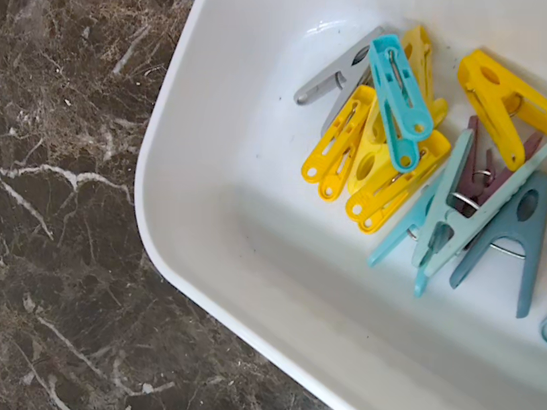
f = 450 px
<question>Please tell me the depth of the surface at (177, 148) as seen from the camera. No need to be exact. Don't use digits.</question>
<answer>Twenty-four centimetres.</answer>
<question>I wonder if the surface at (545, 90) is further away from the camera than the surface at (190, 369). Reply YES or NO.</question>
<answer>NO.</answer>
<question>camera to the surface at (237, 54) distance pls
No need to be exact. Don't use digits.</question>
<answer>Twenty-five centimetres.</answer>
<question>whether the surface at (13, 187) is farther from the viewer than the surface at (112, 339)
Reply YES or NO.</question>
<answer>YES.</answer>
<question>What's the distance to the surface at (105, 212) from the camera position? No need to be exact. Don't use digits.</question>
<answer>Thirty-four centimetres.</answer>
